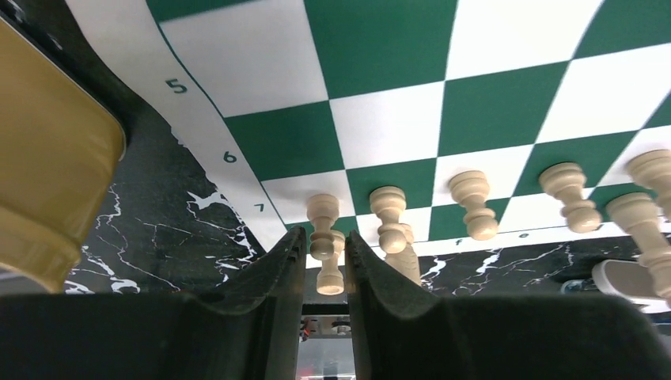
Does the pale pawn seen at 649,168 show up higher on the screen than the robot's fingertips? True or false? True.
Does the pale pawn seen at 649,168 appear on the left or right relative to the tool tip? Should be right.
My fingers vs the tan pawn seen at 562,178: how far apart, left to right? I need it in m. 0.097 m to the right.
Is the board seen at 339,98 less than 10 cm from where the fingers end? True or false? true
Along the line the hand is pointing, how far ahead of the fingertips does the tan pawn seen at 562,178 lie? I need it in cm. Approximately 1.1 cm.
